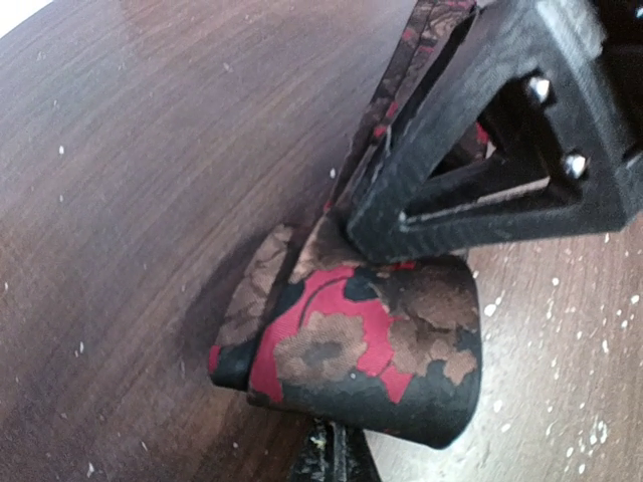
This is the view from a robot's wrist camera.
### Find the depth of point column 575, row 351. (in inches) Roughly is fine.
5 in

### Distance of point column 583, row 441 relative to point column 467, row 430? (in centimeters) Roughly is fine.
7 cm

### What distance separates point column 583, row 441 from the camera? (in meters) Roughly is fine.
0.11 m

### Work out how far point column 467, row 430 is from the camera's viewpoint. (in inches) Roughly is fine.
4 in

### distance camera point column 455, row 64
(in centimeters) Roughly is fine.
7 cm

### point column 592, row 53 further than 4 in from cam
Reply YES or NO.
NO

